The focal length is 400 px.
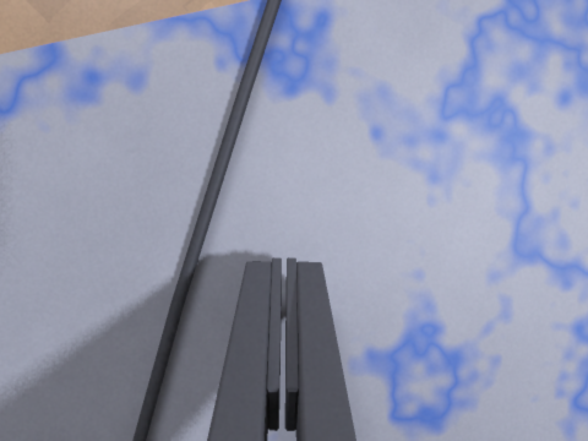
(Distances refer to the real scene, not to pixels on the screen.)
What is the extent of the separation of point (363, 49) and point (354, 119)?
0.02 m

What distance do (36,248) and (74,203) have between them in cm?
1.4

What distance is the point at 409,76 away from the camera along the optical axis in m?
0.10

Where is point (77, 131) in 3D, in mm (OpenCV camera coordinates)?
(-51, -21, 92)

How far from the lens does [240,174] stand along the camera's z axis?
99 mm

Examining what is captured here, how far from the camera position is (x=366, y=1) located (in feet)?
0.33

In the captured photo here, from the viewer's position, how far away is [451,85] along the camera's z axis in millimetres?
106

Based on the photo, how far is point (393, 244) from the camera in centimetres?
10.7

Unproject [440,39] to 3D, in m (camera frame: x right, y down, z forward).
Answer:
(0.038, -0.047, 0.105)

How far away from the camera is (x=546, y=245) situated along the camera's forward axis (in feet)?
0.38

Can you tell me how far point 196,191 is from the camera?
98mm

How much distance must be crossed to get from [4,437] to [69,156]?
7.1 cm

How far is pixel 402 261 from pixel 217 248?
50 millimetres

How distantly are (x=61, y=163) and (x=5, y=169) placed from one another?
0.49 inches

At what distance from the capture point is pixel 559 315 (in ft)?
0.38

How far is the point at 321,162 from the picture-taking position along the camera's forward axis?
0.336 feet

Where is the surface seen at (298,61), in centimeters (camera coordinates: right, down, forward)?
(0.1, -4.0, 9.9)
